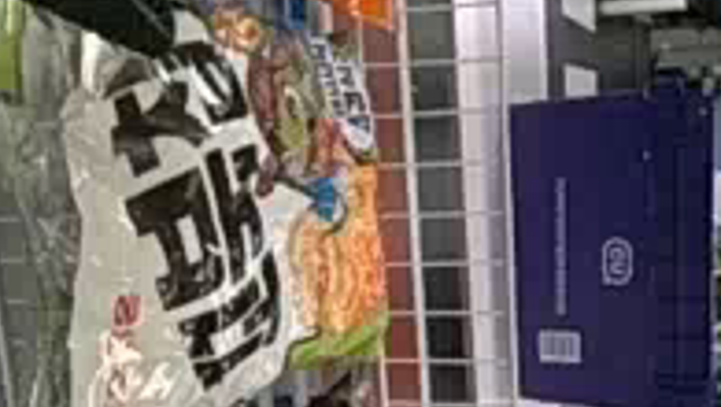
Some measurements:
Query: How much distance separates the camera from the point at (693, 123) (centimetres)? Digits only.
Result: 111.3
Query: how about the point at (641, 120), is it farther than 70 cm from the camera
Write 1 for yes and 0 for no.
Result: 1
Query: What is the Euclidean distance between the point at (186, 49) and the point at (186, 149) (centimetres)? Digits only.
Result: 3.0
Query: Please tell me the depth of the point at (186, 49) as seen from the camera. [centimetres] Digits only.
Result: 25.3
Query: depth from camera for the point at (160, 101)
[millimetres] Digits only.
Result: 244
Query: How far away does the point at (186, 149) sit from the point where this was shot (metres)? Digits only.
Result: 0.249
